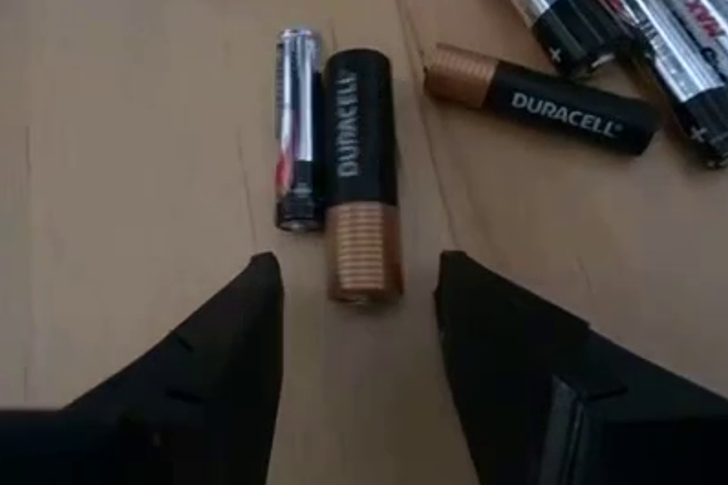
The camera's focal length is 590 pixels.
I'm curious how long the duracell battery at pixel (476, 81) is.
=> approx. 44 mm
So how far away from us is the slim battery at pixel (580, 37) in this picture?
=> approx. 113 mm
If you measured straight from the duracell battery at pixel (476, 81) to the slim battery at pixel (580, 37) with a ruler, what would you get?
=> approx. 21 mm
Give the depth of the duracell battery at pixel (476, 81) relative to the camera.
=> approx. 117 mm
